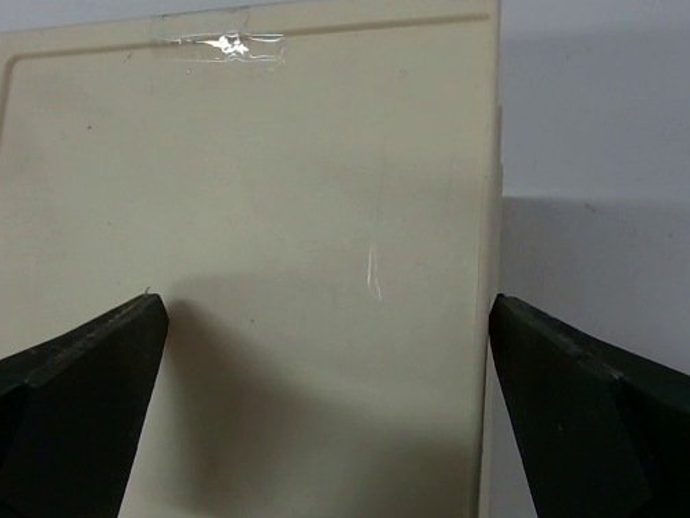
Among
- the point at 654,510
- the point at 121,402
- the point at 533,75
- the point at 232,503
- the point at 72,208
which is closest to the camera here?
the point at 654,510

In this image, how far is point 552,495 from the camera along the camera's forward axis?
0.11m

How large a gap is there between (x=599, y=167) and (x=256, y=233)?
27.9cm

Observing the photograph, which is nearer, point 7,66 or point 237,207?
point 237,207

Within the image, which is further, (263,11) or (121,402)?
(263,11)

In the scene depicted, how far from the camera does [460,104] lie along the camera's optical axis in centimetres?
13.2

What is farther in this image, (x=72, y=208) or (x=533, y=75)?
(x=533, y=75)

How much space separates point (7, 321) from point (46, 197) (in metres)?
0.04

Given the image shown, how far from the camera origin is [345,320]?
0.14 metres

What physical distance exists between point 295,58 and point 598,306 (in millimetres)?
269

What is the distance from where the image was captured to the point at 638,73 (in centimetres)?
34.4

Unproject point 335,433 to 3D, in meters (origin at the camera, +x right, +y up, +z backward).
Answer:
(-0.002, -0.042, -0.134)

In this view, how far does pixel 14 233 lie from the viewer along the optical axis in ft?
0.54

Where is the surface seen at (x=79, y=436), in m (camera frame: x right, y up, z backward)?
(-0.049, -0.033, -0.099)

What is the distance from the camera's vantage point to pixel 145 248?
0.15 m

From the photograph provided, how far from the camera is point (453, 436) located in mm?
128

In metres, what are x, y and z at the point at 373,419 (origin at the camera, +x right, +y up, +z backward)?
(0.007, -0.038, -0.132)

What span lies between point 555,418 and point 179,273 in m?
0.10

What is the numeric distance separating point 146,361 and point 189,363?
14 millimetres

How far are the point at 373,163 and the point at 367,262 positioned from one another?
25 mm

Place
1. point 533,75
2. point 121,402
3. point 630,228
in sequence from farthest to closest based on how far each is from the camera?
1. point 533,75
2. point 630,228
3. point 121,402

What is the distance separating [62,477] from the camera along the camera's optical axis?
9.3cm

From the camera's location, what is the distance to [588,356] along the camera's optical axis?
0.10 metres
